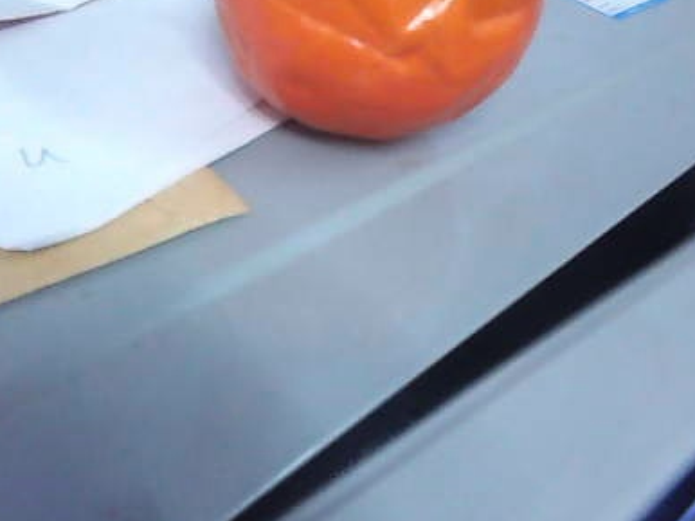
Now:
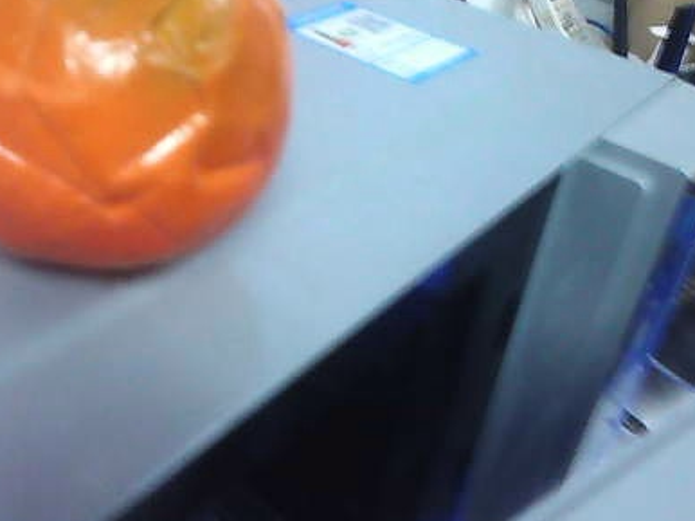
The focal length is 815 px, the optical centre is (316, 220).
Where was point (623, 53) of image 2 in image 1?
out of view
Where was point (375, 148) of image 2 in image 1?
[596, 76]
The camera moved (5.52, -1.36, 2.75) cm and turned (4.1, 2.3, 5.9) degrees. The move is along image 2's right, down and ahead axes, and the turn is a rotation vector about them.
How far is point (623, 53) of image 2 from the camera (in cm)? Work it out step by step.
Match in image 1: out of view, so can't triangulate
Estimated depth ≈ 77.4 cm
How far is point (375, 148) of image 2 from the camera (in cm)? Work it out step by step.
Match in image 1: (596, 76)
Lens distortion: small
With the camera's turn undone = (596, 76) rotated by (-4.1, -2.3, -5.9) degrees = (544, 111)
Shift in x = 544 − 375 = 169 px
Pixels from centre = 544 − 316 = 228 px
Depth = (focal length × move right − pixels from centre × move ahead) ÷ shift = (815 × 5.52 − 228 × 2.75) ÷ 169 = (4498.8 − 627) ÷ 169 = 3871.8 ÷ 169 = 22.9 cm
